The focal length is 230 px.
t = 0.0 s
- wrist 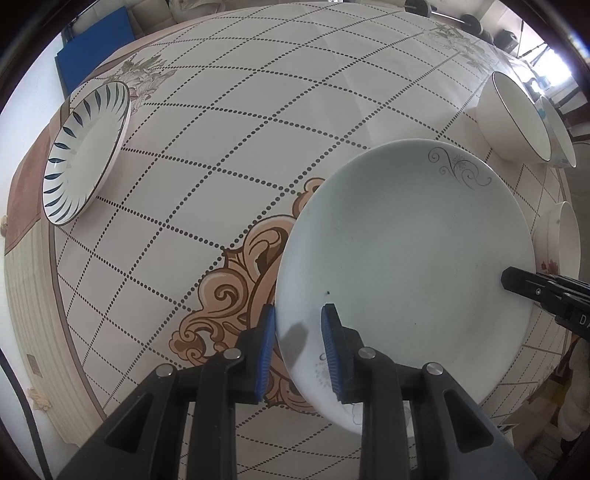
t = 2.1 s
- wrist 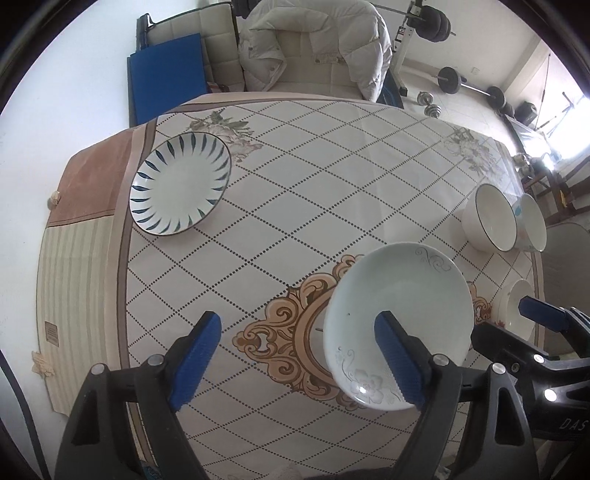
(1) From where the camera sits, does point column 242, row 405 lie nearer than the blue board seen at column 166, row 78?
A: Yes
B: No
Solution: A
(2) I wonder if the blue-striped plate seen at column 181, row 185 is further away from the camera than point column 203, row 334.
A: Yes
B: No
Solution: A
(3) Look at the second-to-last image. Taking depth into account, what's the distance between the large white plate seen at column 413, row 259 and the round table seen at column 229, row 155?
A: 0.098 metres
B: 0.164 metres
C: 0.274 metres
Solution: B
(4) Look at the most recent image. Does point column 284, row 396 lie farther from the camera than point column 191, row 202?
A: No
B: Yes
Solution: A
